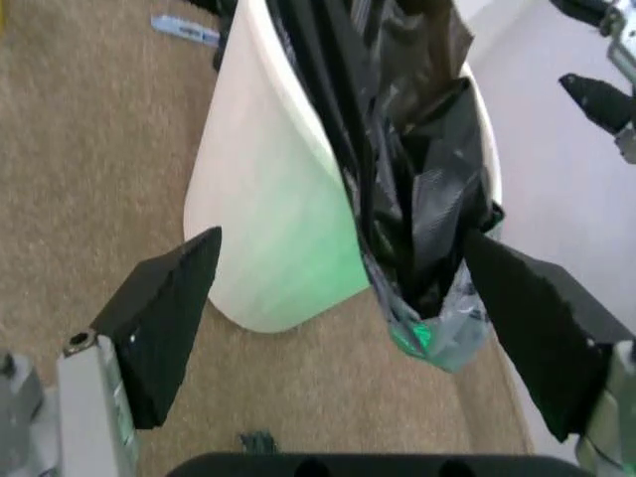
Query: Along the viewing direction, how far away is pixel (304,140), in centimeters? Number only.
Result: 18.7
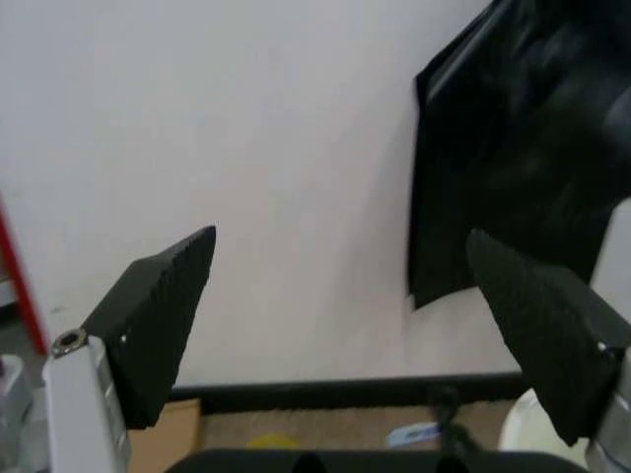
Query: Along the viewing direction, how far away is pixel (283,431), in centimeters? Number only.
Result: 59.7
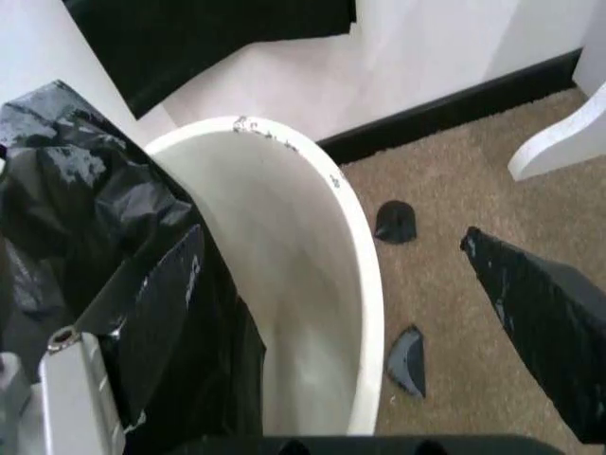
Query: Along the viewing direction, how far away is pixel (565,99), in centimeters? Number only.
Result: 50.9
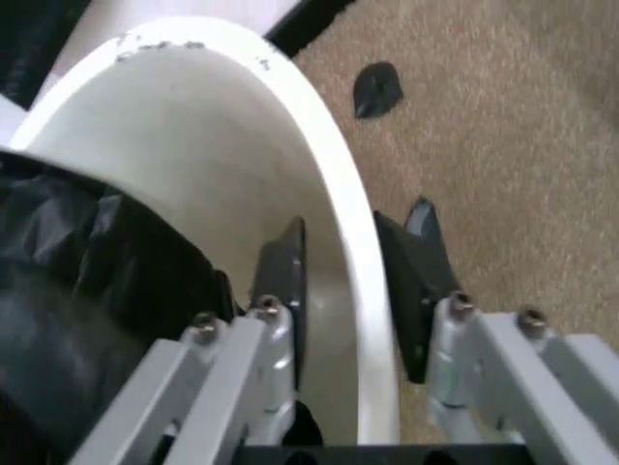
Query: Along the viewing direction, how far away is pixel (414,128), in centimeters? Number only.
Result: 38.4
